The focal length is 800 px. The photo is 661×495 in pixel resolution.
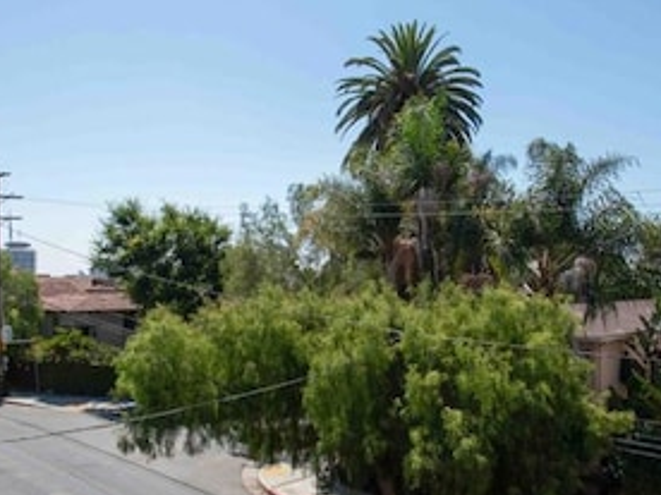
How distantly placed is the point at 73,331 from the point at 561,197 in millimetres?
35246

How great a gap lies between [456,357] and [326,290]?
10.2 meters

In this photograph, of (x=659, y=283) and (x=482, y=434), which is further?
(x=659, y=283)

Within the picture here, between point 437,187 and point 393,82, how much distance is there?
14.1m

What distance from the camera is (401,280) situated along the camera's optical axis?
903 inches

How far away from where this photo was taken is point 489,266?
76.5 ft

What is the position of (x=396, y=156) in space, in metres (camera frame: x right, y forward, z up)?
(1.99, 24.29, 2.74)

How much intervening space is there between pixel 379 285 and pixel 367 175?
15.5ft

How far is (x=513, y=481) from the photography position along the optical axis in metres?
16.3

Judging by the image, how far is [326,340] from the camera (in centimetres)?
1768

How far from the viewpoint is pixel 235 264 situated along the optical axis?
3852 centimetres

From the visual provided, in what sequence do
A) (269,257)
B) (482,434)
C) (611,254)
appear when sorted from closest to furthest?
(482,434)
(611,254)
(269,257)

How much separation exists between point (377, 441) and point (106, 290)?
48000 mm

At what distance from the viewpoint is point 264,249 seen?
37960 millimetres

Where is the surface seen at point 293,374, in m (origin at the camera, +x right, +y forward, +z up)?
(-0.90, 19.09, -3.06)

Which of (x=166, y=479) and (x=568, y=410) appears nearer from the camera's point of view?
(x=568, y=410)

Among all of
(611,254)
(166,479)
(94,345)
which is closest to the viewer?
(611,254)

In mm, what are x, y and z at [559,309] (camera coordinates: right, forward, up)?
(4928, 17275, -1356)

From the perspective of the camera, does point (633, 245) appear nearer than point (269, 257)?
Yes

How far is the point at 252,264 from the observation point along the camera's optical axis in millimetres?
37501

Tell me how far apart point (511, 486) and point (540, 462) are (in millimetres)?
759

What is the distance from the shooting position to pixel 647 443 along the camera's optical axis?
18.6m

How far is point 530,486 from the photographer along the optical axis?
1610 cm
